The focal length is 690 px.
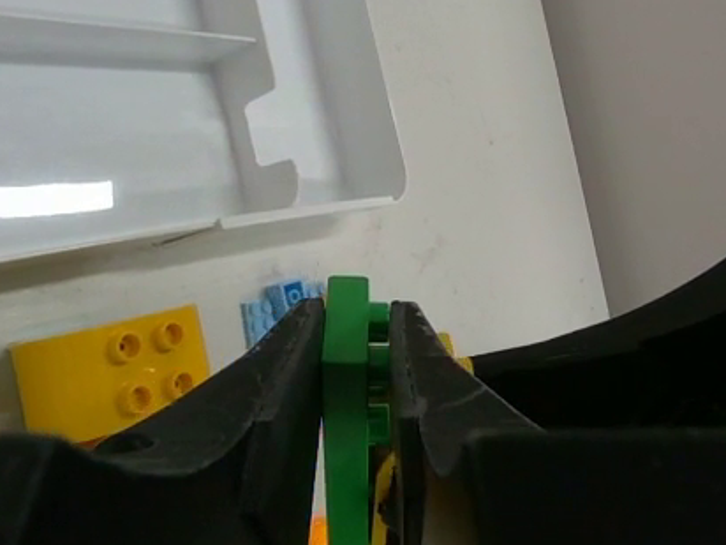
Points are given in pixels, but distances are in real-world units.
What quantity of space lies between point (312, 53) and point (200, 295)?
0.526 ft

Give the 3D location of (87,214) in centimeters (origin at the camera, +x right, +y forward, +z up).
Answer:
(-10.6, 26.9, 2.3)

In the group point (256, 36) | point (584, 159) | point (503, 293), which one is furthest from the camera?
point (584, 159)

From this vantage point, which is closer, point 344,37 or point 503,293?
point 344,37

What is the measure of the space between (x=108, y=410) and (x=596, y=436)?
19.7 centimetres

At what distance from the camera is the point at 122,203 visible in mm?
280

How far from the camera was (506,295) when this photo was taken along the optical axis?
525 mm

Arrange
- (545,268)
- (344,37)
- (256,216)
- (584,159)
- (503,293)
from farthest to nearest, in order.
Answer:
(584,159) > (545,268) > (503,293) > (344,37) > (256,216)

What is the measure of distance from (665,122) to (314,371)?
2.156 ft

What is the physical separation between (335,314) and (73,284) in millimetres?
164

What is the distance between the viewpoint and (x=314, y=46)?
385 mm

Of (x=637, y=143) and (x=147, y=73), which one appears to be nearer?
(x=147, y=73)

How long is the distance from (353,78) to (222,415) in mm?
315

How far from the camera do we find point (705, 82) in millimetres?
640

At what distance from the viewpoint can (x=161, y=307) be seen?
0.957 feet

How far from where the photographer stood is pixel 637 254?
2.314 feet

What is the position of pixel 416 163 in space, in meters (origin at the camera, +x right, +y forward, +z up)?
(0.036, 0.457, 0.073)

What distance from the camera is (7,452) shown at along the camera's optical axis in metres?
0.034

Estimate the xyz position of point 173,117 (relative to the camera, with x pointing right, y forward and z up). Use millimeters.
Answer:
(-83, 304, 69)

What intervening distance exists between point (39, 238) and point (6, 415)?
0.062m

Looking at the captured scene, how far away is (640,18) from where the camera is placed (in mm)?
668

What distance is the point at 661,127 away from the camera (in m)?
0.671

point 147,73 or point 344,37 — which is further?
point 344,37
